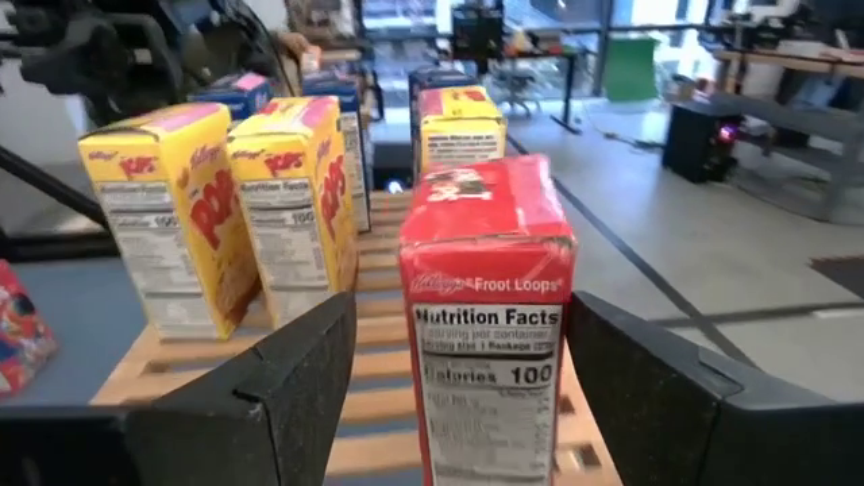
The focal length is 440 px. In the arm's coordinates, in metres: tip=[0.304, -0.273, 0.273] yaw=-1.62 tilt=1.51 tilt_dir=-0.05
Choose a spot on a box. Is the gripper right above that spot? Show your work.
Box: pixel (486, 317)
Going straight down, the gripper lands at: (469, 316)
Gap right in the image ~ 0.003 m
Gap up in the image ~ -0.006 m
Image right, in the arm's axes = (cos(yaw), sin(yaw)) = (cos(-1.62), sin(-1.62)) = (-0.049, -0.999)
Image up, in the arm's axes = (-sin(yaw), cos(yaw)) = (0.999, -0.049)
Move = gap right * image right + gap up * image up = 0.003 * (-0.049, -0.999) + (-0.006) * (0.999, -0.049) = (-0.006, -0.003) m
Target = tip + move = (0.304, -0.273) + (-0.006, -0.003) = (0.298, -0.276) m
Distance to move = sqrt((-0.006)**2 + (-0.003)**2) = 0.007 m
Lined up (within 0.02 m)? 0.007 < 0.02, so yes
